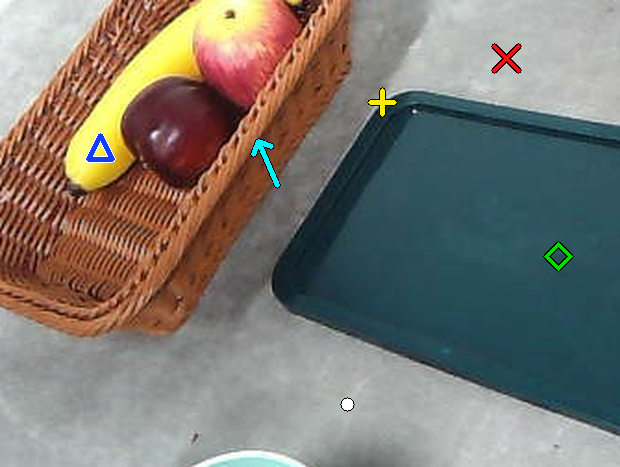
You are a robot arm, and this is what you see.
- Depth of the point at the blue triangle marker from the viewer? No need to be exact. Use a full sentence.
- The point at the blue triangle marker is at a depth of 559 mm.
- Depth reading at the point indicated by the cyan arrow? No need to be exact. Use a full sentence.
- The point indicated by the cyan arrow has a depth from the camera of 507 mm.
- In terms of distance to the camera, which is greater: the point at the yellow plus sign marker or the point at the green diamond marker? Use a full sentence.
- Between the point at the yellow plus sign marker and the point at the green diamond marker, the object deeper in the scene is the point at the yellow plus sign marker.
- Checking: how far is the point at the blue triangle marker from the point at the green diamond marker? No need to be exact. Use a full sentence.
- As the crow flies, the point at the blue triangle marker to the point at the green diamond marker is 301 mm.
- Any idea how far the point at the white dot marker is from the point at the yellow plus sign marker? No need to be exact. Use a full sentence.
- The direct distance between the point at the white dot marker and the point at the yellow plus sign marker works out to 212 mm.
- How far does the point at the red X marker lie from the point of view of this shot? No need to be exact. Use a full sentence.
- The range from the camera to the point at the red X marker is 519 mm.
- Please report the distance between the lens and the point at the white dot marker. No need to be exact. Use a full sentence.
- The camera is separated from the point at the white dot marker by 426 mm.
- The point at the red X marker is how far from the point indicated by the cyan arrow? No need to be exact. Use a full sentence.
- The point indicated by the cyan arrow and the point at the red X marker are 162 mm apart.
